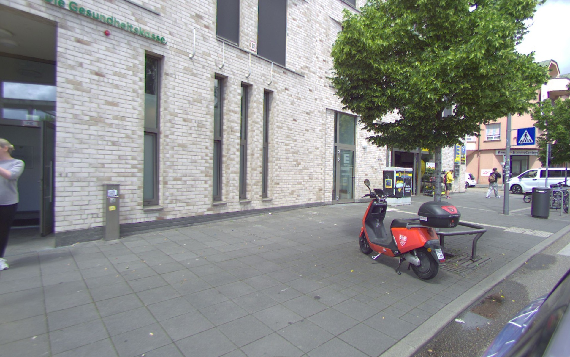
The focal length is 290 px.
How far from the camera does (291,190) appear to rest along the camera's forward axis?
9.89 m

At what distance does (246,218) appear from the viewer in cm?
821

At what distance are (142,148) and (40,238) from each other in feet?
8.11

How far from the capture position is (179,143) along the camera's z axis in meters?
6.81

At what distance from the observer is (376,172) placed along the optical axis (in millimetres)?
13660

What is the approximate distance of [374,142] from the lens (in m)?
5.87

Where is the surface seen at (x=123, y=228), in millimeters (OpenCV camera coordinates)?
(-3188, 1030, 5941)

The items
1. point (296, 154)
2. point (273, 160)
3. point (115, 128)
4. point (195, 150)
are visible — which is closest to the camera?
point (115, 128)

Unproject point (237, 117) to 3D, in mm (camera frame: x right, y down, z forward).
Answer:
(-1183, -1501, 8077)

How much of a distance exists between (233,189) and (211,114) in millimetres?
2005

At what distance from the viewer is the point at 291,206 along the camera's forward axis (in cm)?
989

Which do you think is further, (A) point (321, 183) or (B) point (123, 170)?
(A) point (321, 183)

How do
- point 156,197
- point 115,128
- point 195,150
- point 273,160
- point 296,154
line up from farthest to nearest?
point 296,154
point 273,160
point 195,150
point 156,197
point 115,128

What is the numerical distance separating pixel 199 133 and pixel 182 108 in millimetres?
687

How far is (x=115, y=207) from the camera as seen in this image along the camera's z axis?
5.69 m

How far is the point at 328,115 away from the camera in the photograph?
37.3ft

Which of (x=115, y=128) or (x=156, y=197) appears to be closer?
(x=115, y=128)

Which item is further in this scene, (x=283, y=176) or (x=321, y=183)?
(x=321, y=183)

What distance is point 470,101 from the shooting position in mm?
4326

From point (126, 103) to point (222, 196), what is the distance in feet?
10.6

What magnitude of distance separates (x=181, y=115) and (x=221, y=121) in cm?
130

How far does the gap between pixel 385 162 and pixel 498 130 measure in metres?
24.1

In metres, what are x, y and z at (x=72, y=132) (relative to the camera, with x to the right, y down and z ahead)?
(-3.76, -0.74, 5.31)
